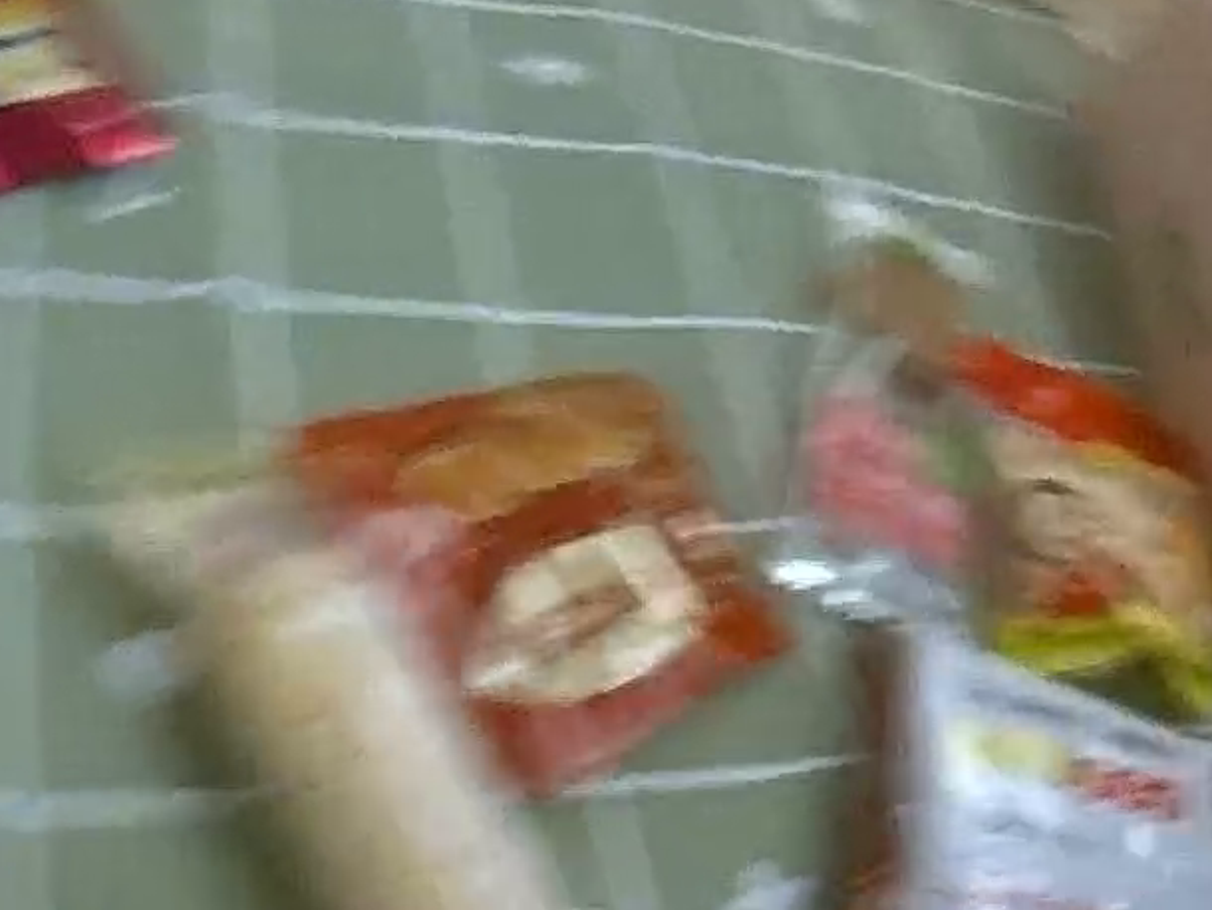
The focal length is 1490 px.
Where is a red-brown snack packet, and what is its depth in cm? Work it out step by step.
Location: (575, 581)
Edge pixels: (451, 397), (665, 720)
Apparent span = √((665 - 451)² + (720 - 397)²) = 387 px
Physical span ≈ 6.8 cm
Distance from the camera = focal length · physical span / apparent span = 1490 · 6.8 / 387 = 26.2 cm
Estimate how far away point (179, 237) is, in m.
0.26
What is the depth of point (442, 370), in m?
0.27
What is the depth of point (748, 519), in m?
0.28
